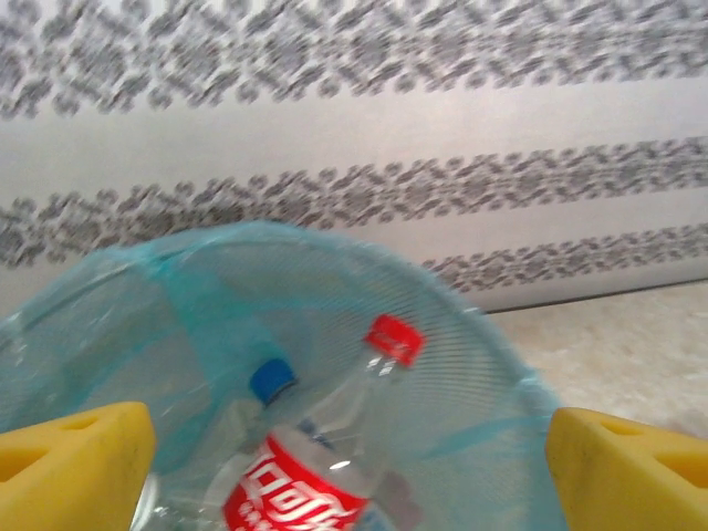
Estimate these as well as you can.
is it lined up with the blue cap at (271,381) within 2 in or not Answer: no
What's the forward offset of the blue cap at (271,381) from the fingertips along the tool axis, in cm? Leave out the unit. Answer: 16.9
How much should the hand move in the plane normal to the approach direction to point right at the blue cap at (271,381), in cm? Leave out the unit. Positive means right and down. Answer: (-5.5, 13.2)
